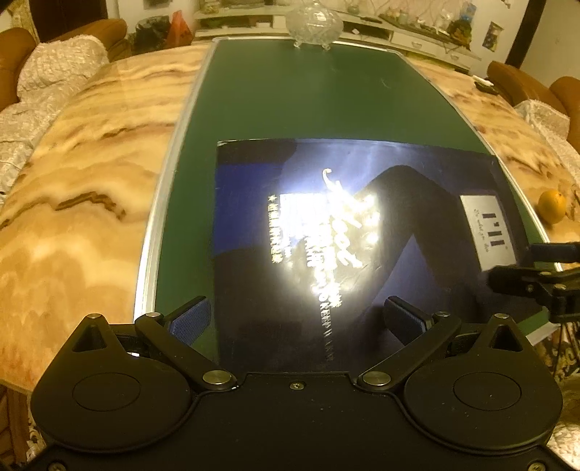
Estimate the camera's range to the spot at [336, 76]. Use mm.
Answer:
498 millimeters from the camera.
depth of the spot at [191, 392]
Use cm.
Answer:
About 5.4 centimeters.
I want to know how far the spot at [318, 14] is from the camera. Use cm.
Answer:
Maybe 51.2 centimeters.
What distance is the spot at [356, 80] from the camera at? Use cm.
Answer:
I'd say 50.2 centimeters.
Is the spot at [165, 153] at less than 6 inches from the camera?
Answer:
No.
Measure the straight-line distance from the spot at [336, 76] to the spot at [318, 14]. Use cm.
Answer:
About 22.0 centimeters.
